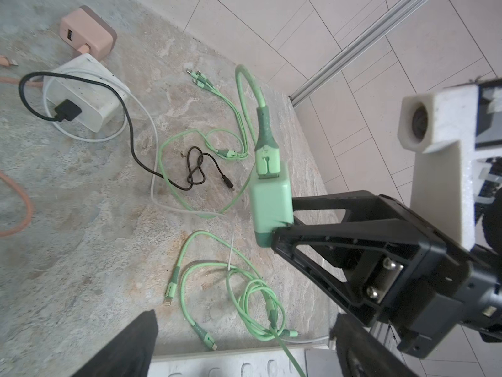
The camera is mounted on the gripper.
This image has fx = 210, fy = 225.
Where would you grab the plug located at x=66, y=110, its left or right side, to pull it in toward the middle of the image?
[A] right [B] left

[A]

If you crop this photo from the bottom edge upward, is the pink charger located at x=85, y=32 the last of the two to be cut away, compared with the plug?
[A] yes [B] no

[A]

